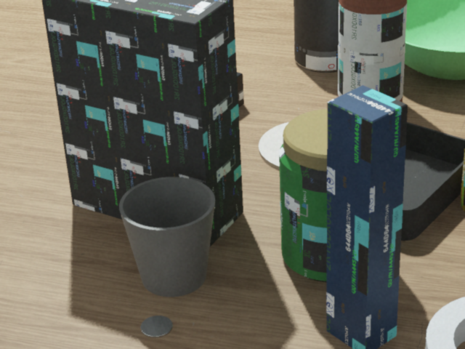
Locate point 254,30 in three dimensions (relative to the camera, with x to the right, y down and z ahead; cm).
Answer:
(2.8, -18.0, 131.5)

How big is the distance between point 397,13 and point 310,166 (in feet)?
0.973

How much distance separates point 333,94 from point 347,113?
46.0 cm

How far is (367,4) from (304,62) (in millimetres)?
181

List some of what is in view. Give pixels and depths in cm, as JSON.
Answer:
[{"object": "cup", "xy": [174, 248], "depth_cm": 83.2}]

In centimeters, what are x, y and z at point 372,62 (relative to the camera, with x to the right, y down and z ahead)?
(14.3, -11.4, 107.0)

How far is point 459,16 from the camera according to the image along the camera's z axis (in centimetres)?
125.8

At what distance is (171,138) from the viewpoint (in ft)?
2.906

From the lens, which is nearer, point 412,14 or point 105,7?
point 105,7

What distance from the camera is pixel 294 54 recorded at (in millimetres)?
1227

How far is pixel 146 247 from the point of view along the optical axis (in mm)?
836

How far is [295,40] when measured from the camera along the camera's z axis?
3.976 ft

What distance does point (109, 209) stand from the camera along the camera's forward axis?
38.17 inches

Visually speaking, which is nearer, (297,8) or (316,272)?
(316,272)

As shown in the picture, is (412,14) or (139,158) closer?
(139,158)

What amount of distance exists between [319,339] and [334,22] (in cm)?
46.6

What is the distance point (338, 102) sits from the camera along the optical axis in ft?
2.338

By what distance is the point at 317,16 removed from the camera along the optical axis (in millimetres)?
1167
